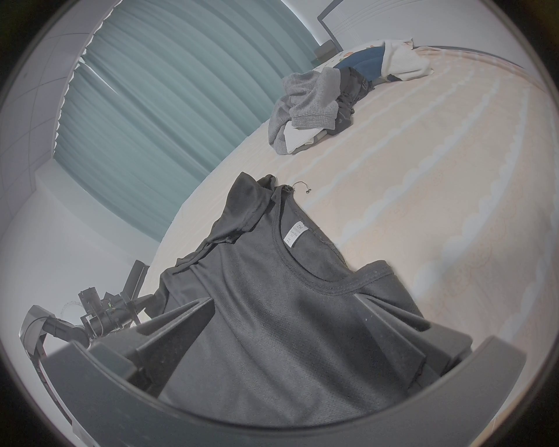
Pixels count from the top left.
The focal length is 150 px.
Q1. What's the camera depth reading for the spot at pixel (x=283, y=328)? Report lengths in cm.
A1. 12.0 cm

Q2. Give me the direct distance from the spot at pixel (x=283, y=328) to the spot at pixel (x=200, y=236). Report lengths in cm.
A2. 37.2 cm

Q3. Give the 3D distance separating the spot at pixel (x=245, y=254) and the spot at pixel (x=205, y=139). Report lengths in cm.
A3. 156.8 cm

